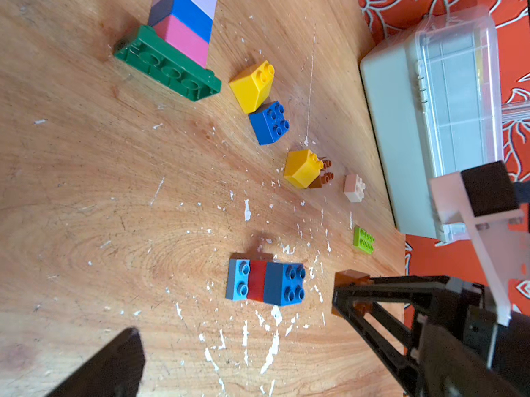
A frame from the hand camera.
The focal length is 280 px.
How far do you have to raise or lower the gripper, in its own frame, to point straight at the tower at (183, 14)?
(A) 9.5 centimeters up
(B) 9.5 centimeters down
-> A
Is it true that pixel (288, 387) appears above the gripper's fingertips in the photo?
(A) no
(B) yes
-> A
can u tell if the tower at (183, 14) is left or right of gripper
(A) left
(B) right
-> A
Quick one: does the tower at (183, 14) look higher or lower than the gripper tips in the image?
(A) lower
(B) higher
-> B
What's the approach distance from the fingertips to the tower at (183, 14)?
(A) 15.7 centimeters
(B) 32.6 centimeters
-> A
